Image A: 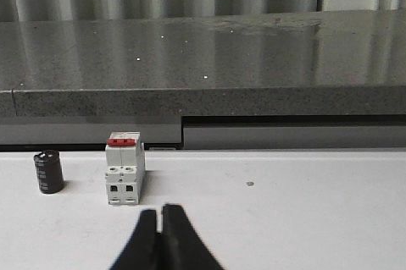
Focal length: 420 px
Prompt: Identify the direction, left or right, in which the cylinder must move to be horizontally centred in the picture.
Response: right

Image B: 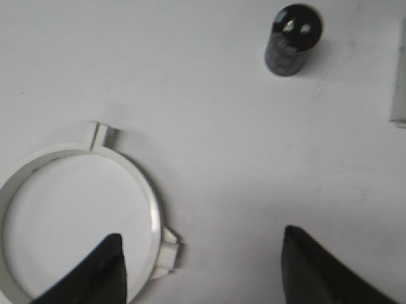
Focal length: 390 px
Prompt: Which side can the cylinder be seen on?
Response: right

